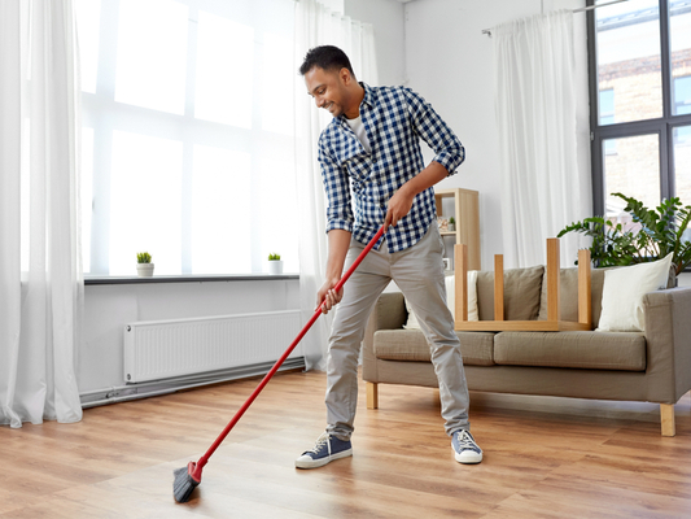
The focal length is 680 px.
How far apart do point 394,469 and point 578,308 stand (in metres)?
1.29

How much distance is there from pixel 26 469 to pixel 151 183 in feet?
6.73

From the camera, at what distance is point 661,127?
4.76m

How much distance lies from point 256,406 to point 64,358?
895mm

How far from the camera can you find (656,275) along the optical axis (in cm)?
275

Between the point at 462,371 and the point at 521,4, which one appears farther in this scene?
the point at 521,4

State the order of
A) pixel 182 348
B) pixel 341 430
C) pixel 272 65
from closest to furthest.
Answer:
pixel 341 430, pixel 182 348, pixel 272 65

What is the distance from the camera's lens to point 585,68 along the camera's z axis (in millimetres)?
5014

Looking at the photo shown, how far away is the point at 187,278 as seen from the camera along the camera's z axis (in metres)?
3.88

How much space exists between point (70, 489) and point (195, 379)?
1959 millimetres

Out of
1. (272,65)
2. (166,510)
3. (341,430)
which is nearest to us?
(166,510)

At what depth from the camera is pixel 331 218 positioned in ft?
7.29

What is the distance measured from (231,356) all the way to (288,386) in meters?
0.43

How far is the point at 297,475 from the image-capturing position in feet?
6.72

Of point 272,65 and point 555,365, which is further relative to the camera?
point 272,65

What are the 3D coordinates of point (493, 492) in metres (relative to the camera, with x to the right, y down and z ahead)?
(0.39, 0.62, 1.80)

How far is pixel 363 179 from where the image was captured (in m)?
2.18

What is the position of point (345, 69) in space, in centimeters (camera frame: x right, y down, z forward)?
(0, -58, 209)

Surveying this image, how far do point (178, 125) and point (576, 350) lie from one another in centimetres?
270

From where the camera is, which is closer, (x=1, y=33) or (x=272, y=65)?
(x=1, y=33)

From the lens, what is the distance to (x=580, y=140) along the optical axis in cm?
495

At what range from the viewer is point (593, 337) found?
2557 millimetres

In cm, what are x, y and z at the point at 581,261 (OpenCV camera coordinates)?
(100, 1, 287)
